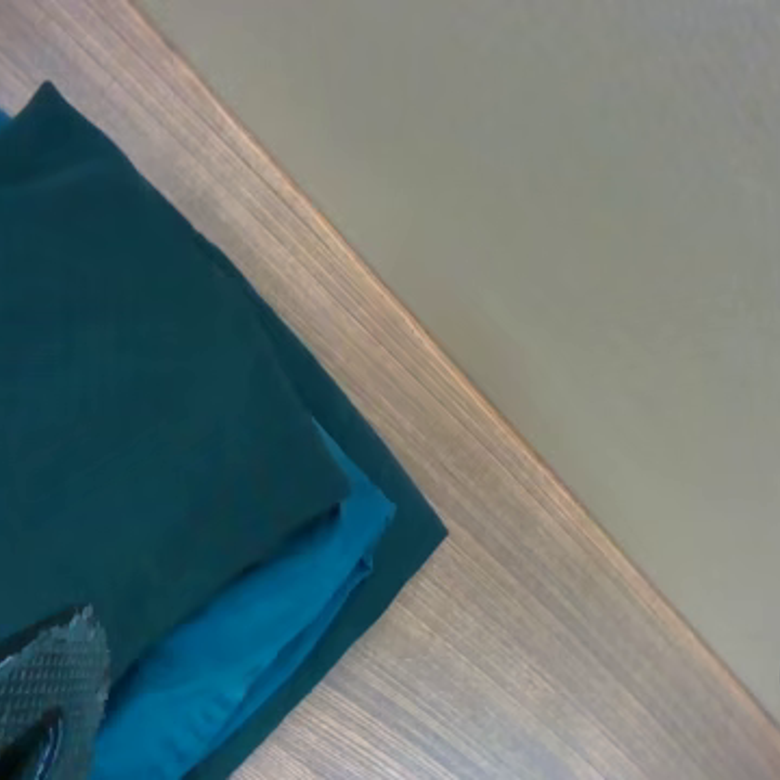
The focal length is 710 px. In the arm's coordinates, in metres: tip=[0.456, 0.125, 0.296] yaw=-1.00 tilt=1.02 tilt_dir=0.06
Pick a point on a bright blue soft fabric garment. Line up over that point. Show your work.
Bright blue soft fabric garment: pixel (202, 681)
Going straight down, the gripper lands at: (116, 655)
Error right in the picture ~ 0.042 m
Error up in the picture ~ -0.008 m
Picture right, in the arm's axes = (cos(yaw), sin(yaw)) = (cos(-1.00), sin(-1.00)) = (0.540, -0.841)
Picture up, in the arm's axes = (-sin(yaw), cos(yaw)) = (0.841, 0.540)
Move = error right * picture right + error up * picture up = 0.042 * (0.540, -0.841) + (-0.008) * (0.841, 0.540) = (0.016, -0.040) m
Target = tip + move = (0.456, 0.125) + (0.016, -0.040) = (0.472, 0.085) m
Length of the move = sqrt(0.016**2 + (-0.040)**2) = 0.043 m
Lined up before moving (within 0.02 m)? 0.043 >= 0.02, so no
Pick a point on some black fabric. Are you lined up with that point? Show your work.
Black fabric: pixel (40, 445)
Going straight down, the gripper lands at: (116, 655)
Error right in the picture ~ -0.033 m
Error up in the picture ~ 0.061 m
Picture right, in the arm's axes = (cos(yaw), sin(yaw)) = (cos(-1.00), sin(-1.00)) = (0.540, -0.841)
Picture up, in the arm's axes = (-sin(yaw), cos(yaw)) = (0.841, 0.540)
Move = error right * picture right + error up * picture up = -0.033 * (0.540, -0.841) + 0.061 * (0.841, 0.540) = (0.033, 0.061) m
Target = tip + move = (0.456, 0.125) + (0.033, 0.061) = (0.489, 0.186) m
Length of the move = sqrt(0.033**2 + 0.061**2) = 0.069 m
Lined up (within 0.02 m)? 0.069 >= 0.02, so no
